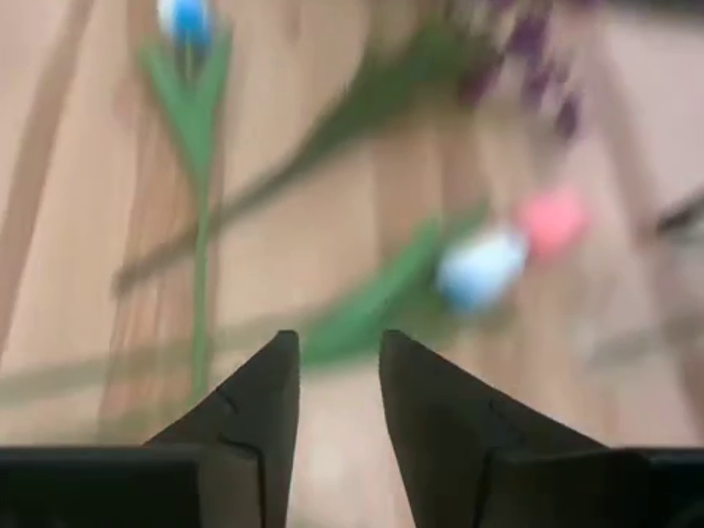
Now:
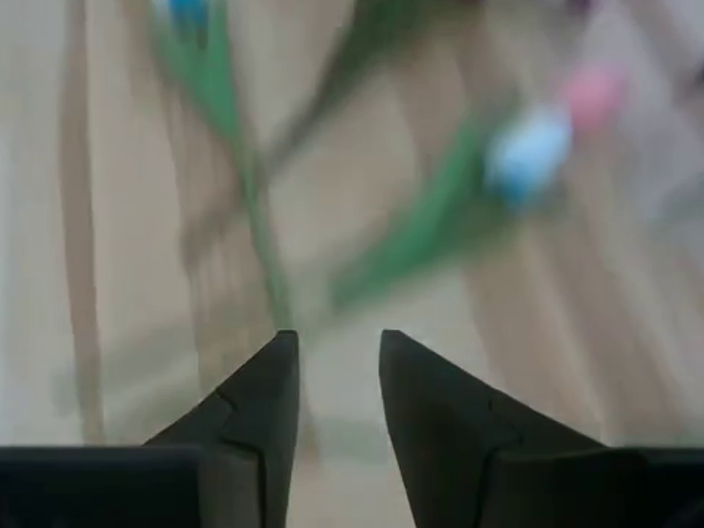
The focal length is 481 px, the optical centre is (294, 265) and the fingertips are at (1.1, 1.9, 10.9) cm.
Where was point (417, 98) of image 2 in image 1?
[393, 183]
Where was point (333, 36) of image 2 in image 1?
[330, 97]
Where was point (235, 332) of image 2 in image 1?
[150, 378]
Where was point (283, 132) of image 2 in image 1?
[251, 184]
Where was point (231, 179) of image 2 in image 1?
[186, 223]
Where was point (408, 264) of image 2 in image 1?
[341, 348]
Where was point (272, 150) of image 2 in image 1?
[236, 200]
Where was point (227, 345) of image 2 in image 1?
[138, 388]
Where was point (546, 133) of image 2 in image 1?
[503, 251]
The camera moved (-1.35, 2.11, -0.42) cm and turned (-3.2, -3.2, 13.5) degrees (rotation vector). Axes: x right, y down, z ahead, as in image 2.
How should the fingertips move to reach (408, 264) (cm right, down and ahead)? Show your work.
In image 1: (341, 348)
Lens distortion: small
Corrected for the turn = (341, 348) rotated by (3.2, 3.2, -13.5) degrees = (383, 305)
Shift in y = 305 - 264 = 41 px
Pixels from centre = 305 - 265 = 40 px
Depth = (focal length × move down - pixels from centre × move ahead) / shift = (481 × 2.11 - 40 × (-0.42)) / 41 = (1014.91 - (-16.8)) / 41 = 1031.71 / 41 = 25.2 cm
Right of the camera = (x - centre x) × depth / focal length = (408 - 294) × 25.2 / 481 = 6.0 cm
Down from the camera = (y - centre y) × depth / focal length = (264 - 265) × 25.2 / 481 = -0.1 cm
Offset = (right, down, depth) - fingertips = (6.0, -0.1, 25.2) - (1.1, 1.9, 10.9) = (4.9, -2.0, 14.3) cm
Is that point where the fingertips would close? no
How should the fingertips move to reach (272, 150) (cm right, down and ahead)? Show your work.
In image 1: (236, 200)
Lens distortion: small
Corrected for the turn = (236, 200) rotated by (3.2, 3.2, -13.5) degrees = (246, 185)
Shift in y = 185 - 150 = 35 px
Pixels from centre = 185 - 265 = -80 px
Depth = (focal length × move down - pixels from centre × move ahead) / shift = (481 × 2.11 - (-80) × (-0.42)) / 35 = (1014.91 - 33.6) / 35 = 981.31 / 35 = 28.0 cm
Right of the camera = (x - centre x) × depth / focal length = (272 - 294) × 28.0 / 481 = -1.3 cm
Down from the camera = (y - centre y) × depth / focal length = (150 - 265) × 28.0 / 481 = -6.7 cm
Offset = (right, down, depth) - fingertips = (-1.3, -6.7, 28.0) - (1.1, 1.9, 10.9) = (-2.4, -8.6, 17.1) cm
Is that point where the fingertips would close? no
